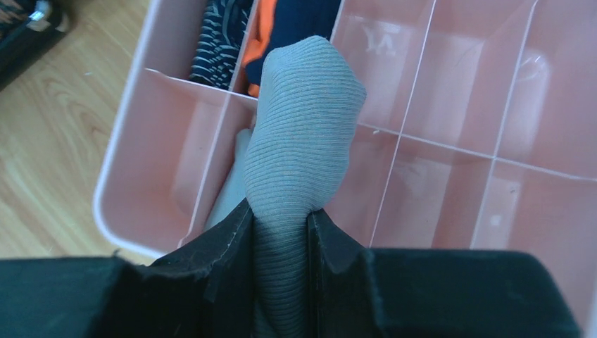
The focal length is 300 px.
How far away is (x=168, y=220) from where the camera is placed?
244mm

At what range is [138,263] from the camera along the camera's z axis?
0.282 metres

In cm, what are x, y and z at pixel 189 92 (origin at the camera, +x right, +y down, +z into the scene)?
(-8.7, -6.1, 24.6)

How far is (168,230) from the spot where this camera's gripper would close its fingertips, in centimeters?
12.4

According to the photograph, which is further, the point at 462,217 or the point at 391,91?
the point at 391,91

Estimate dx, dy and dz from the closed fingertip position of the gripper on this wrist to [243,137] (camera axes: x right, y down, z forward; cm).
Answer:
(-3.5, -4.1, 8.6)

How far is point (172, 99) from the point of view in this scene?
0.238 meters

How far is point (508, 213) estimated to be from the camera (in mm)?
246

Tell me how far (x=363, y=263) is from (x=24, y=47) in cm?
38.7

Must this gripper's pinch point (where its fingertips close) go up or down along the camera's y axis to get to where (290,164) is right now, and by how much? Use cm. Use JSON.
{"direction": "up", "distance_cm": 1.9}

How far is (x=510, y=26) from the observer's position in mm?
223

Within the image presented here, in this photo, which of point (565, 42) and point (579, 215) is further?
point (565, 42)

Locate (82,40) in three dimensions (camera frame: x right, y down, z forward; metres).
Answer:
(-0.216, -0.129, 0.303)

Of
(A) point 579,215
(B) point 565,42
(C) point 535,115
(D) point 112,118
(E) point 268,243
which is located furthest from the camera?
(D) point 112,118

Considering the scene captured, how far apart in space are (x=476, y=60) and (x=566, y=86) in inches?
2.57

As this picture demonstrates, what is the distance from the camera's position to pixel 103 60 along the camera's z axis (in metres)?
0.299

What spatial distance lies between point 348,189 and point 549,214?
0.143 meters

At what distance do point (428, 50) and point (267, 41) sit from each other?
0.475 ft

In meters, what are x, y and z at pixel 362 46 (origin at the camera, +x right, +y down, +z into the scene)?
(0.060, -0.107, 0.267)

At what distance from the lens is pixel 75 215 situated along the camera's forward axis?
29.2 cm

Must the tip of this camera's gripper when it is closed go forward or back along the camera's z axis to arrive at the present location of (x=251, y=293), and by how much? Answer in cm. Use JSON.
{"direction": "back", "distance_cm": 3.5}

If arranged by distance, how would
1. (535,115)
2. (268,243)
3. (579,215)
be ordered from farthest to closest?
(535,115) → (579,215) → (268,243)

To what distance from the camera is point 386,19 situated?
0.852 ft

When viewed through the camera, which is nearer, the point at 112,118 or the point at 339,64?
the point at 339,64

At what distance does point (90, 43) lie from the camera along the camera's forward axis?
302 millimetres

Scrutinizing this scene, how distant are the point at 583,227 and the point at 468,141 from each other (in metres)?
0.087

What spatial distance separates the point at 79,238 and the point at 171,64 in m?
0.199
